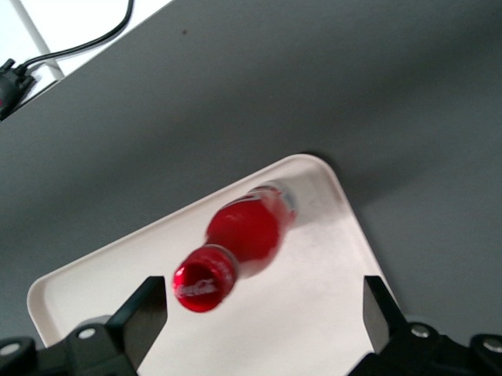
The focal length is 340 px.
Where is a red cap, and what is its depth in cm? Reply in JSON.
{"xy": [205, 278], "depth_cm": 15.4}
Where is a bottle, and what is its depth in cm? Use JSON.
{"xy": [246, 232], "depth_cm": 20.0}
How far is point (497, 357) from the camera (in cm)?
8.3
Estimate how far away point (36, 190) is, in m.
0.366
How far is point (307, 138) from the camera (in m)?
0.323
